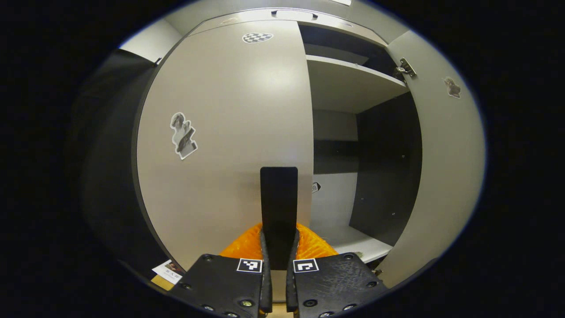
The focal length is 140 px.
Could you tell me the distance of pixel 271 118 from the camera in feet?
0.474

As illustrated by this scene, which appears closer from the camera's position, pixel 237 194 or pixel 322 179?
pixel 237 194

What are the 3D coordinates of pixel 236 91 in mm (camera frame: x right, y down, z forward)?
(-53, -91, 139)

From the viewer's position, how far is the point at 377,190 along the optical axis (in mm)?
322

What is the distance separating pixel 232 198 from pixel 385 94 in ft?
1.267

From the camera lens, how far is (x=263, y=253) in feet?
0.258

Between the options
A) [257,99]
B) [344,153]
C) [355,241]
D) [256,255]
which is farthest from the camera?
[344,153]

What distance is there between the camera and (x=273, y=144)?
14.7cm

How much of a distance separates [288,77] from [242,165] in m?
0.131

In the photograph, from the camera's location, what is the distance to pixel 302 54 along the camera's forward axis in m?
0.143

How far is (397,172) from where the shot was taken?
9.49 inches

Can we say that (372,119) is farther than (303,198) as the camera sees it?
Yes

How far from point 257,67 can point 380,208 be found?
0.441m

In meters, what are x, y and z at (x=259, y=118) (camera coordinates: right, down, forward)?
(-0.025, -0.051, 0.143)

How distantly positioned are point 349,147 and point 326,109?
0.586 ft

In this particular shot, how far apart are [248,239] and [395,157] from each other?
34.4 centimetres

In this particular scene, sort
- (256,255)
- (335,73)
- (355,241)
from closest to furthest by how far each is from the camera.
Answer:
(256,255) → (335,73) → (355,241)

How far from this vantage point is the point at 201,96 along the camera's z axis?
134 mm

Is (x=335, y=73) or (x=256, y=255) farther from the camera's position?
(x=335, y=73)

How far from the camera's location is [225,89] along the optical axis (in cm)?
13.7

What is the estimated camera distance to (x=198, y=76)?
131 millimetres

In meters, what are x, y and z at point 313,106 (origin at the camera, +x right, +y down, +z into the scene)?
(0.098, -0.190, 0.400)

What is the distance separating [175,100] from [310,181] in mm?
212
